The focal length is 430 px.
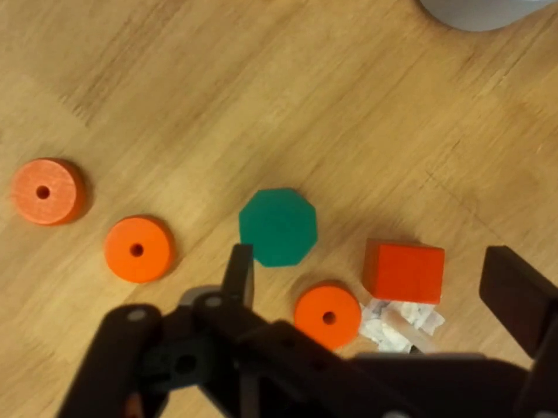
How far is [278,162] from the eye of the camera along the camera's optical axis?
0.239 metres

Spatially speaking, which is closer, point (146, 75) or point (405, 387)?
point (405, 387)

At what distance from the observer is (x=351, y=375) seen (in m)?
0.080

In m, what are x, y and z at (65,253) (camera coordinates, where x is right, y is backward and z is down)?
(-0.120, -0.243, 0.025)

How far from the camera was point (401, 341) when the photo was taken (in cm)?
24.1

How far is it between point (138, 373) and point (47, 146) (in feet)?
0.631

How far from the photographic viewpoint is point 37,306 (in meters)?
0.245

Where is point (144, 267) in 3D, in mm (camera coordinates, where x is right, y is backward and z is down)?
(-72, -233, 32)

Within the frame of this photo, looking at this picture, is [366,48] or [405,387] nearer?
[405,387]

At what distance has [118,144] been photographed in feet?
0.788

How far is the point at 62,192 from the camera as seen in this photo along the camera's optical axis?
0.231 m

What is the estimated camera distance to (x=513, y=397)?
0.271 ft

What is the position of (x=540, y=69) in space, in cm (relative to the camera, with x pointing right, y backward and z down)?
(14.5, -23.5, -7.7)

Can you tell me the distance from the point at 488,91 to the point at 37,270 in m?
0.271

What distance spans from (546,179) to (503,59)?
7.1cm

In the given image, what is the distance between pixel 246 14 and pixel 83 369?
8.02 inches

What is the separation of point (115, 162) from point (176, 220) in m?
0.046

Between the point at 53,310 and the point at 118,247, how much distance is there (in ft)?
0.185

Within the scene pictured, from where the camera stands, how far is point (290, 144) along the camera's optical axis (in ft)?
0.784

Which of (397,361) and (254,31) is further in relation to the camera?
(254,31)

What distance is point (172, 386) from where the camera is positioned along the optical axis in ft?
0.379
